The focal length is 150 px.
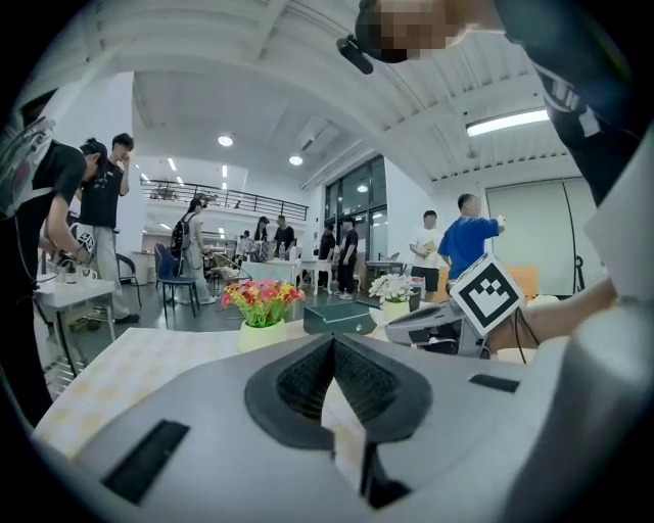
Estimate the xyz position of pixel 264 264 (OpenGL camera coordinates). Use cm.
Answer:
(-73.9, -10.0, -167.2)

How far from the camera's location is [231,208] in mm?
5449

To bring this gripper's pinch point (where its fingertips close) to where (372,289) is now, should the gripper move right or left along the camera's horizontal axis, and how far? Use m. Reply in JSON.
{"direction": "right", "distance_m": 0.189}

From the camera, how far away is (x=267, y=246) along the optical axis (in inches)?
74.50

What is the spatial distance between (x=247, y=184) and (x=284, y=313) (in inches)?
276.49

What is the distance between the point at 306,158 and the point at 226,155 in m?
3.33

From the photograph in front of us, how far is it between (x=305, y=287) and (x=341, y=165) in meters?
4.75

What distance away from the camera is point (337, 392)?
21.4 centimetres

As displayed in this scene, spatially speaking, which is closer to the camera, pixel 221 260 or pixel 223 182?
pixel 221 260

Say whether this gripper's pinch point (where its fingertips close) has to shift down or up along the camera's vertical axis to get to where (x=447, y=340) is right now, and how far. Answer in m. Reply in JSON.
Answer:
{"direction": "down", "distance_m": 0.062}

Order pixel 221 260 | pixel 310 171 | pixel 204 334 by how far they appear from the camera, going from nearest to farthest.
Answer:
pixel 204 334
pixel 221 260
pixel 310 171

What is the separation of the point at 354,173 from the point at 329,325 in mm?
6354

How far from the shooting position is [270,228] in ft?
21.28

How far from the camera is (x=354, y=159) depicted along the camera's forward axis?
504.0 cm

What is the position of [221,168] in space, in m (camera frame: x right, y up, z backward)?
(-4.473, 3.621, -5.123)

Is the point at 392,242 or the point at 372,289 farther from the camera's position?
the point at 392,242

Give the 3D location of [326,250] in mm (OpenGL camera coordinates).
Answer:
(-67, 108, -3641)

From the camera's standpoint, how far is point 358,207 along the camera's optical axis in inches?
205.15

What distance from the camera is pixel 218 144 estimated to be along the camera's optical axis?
4.53 metres

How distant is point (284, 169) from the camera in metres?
6.49

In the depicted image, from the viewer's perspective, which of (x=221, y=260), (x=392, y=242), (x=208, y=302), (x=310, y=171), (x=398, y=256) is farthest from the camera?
(x=310, y=171)

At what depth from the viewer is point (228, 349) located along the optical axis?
311mm

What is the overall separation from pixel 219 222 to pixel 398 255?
6.33 meters

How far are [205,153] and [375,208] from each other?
685.9 centimetres

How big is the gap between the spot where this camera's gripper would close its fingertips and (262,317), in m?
0.29

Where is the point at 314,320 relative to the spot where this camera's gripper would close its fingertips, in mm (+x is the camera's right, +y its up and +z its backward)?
(-54, -143, -334)

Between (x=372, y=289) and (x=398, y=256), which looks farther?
(x=398, y=256)
